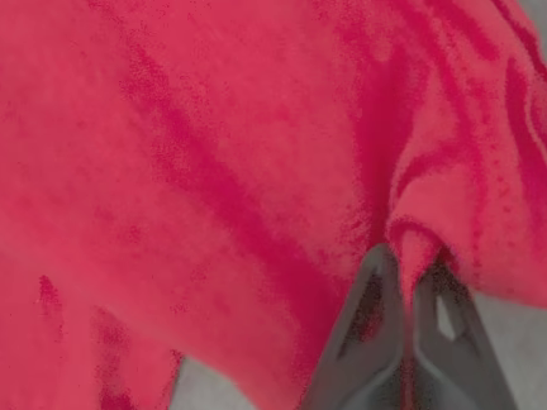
Prompt: distance camera the point at (108, 246)
(in inches)
Response: 5.5 inches

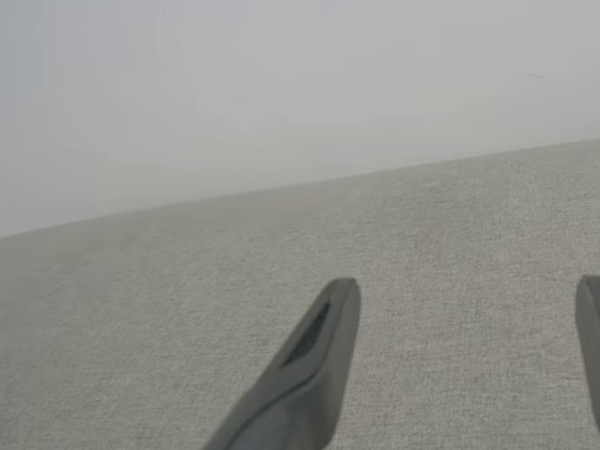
Prompt: distance camera the point at (242, 63)
(in inches)
Response: 25.7 inches

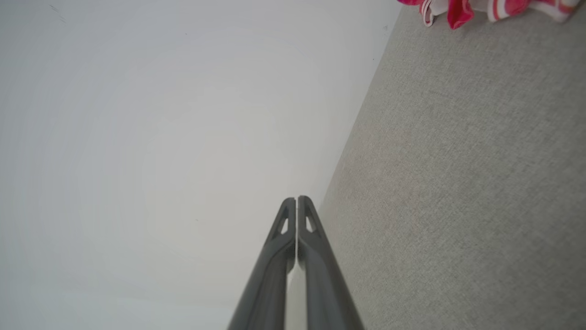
Prompt: distance camera the point at (366, 187)
(in inches)
Response: 11.7 inches

